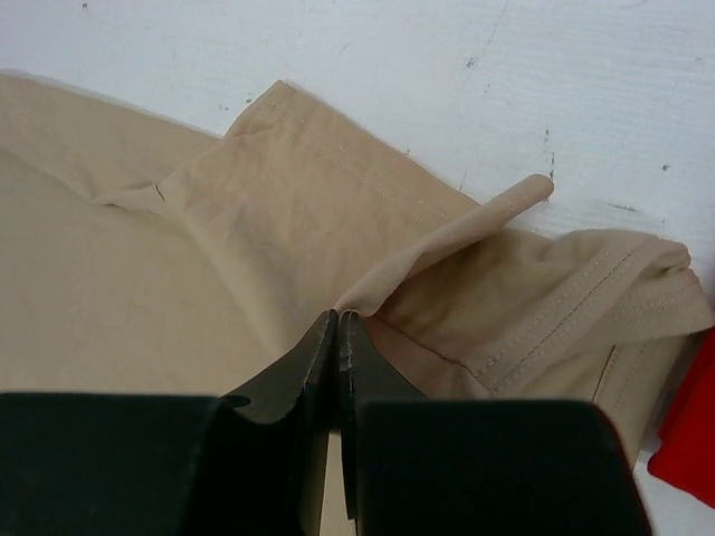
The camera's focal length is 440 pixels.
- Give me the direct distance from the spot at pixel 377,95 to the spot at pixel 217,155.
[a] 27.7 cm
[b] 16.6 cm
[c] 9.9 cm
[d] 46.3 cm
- c
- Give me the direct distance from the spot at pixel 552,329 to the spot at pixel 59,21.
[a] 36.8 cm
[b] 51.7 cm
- a
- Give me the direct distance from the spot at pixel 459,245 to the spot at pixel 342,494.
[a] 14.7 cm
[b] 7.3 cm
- a
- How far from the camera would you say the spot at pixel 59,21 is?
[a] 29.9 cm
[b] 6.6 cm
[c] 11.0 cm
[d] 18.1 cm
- a
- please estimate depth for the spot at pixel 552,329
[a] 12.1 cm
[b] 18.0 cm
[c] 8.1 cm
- b
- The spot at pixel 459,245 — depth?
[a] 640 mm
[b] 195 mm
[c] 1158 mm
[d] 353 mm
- b
